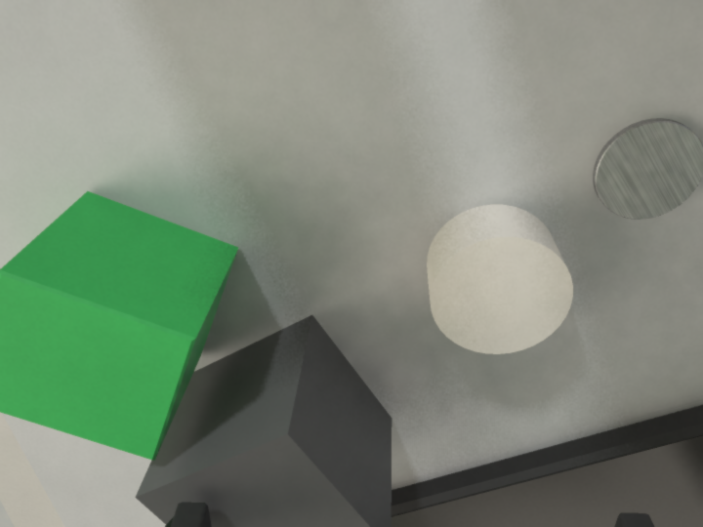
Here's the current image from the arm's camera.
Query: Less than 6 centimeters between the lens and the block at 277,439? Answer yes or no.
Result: no
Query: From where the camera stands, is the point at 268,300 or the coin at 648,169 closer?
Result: coin at 648,169
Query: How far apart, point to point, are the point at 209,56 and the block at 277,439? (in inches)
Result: 2.8
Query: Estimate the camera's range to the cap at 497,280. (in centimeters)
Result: 11.2
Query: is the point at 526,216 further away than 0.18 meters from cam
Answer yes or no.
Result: no
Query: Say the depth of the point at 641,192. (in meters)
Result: 0.114
